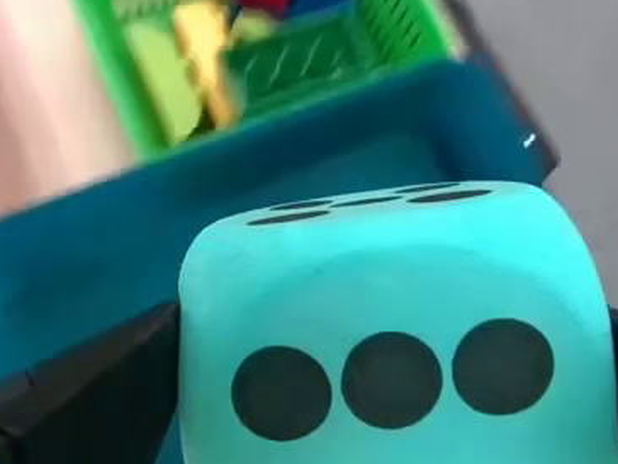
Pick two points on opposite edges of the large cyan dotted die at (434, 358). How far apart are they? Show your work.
Real span ≈ 7.1 cm
Opposite edges: (182, 358), (612, 358)
Span in pixels = 612 - 182 = 430 px
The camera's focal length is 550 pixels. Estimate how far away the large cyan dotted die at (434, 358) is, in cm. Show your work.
Depth = focal length · real span / span in pixels = 550 · 7.1 / 430 = 9.1 cm
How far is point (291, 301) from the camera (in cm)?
9.0
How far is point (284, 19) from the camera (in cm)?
28.0
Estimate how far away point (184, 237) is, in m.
0.274
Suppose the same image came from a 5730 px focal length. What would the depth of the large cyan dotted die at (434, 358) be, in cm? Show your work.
Depth = focal length · real span / span in pixels = 5730 · 7.1 / 430 = 94.6 cm
